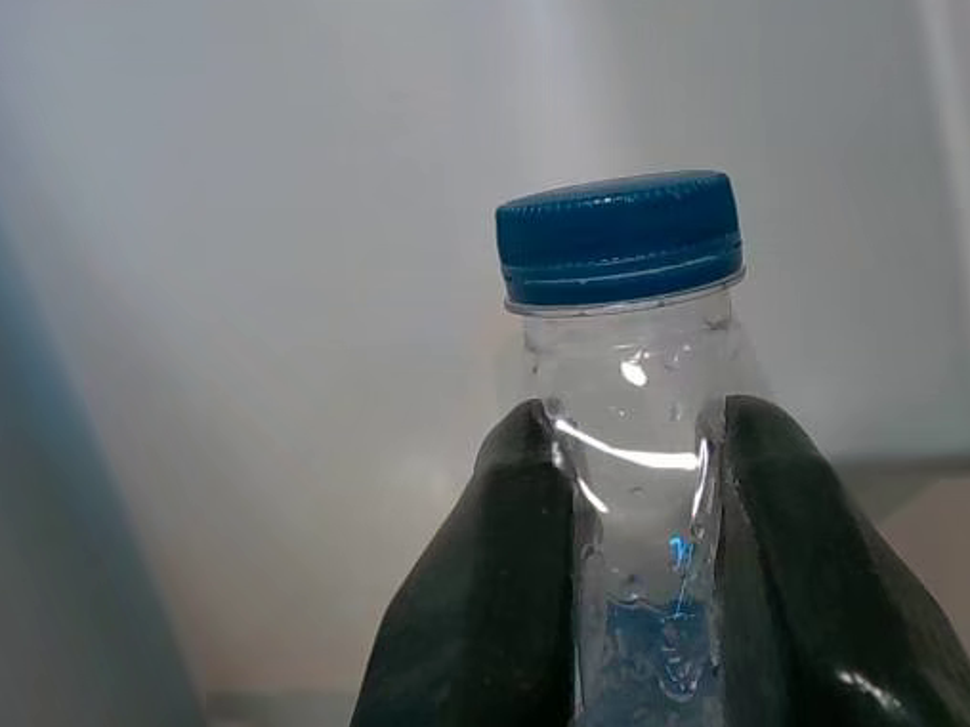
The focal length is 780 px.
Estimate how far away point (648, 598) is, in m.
0.086
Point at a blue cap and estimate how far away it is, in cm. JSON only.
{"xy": [623, 237], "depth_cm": 8.2}
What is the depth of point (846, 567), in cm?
6.5
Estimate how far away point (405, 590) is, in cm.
6.9
